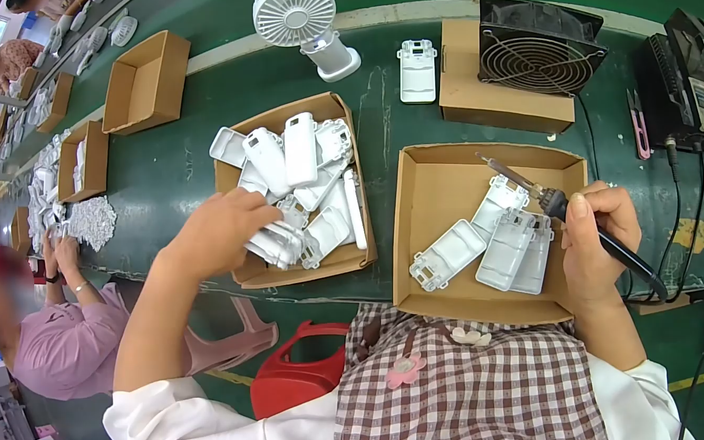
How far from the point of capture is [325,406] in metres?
0.254

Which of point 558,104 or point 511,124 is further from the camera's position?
point 511,124

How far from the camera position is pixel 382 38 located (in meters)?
0.423

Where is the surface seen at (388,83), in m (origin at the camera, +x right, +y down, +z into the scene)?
(0.050, -0.190, 0.422)

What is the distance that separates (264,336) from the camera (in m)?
1.215

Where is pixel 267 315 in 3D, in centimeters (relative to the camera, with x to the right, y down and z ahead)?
(-34.4, 38.1, 124.0)

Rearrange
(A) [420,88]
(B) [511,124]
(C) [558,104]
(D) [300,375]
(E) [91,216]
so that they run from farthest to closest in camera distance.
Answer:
(D) [300,375]
(E) [91,216]
(A) [420,88]
(B) [511,124]
(C) [558,104]

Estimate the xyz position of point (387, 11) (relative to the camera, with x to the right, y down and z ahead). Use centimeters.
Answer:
(5.1, -31.8, 41.9)

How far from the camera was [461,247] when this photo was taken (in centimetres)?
36.8

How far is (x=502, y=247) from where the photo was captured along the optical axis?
35.4 centimetres

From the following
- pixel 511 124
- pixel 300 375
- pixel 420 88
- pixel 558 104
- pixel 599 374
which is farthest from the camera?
pixel 300 375

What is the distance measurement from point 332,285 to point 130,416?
309 mm

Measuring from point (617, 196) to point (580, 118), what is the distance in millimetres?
223

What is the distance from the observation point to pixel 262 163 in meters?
0.414

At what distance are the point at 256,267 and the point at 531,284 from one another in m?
0.381

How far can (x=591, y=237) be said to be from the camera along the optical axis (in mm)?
195

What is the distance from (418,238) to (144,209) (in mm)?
539

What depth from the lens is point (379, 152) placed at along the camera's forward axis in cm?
42.3

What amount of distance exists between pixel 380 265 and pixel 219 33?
533 millimetres

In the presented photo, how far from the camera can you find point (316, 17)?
308mm

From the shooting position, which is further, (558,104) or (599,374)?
(558,104)

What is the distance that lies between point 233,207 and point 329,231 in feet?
0.403

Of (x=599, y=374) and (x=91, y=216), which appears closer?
(x=599, y=374)
